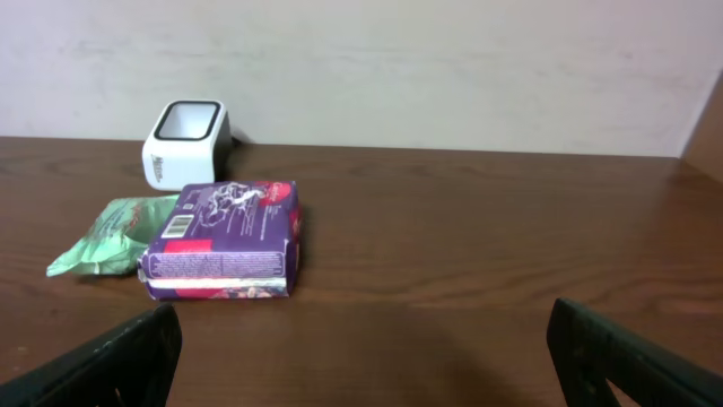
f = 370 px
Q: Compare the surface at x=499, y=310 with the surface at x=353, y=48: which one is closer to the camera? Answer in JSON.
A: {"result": "surface at x=499, y=310"}
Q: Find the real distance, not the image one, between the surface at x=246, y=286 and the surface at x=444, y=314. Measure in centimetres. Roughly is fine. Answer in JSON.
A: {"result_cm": 17}
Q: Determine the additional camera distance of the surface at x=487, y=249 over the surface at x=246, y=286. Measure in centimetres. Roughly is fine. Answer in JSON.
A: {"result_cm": 8}
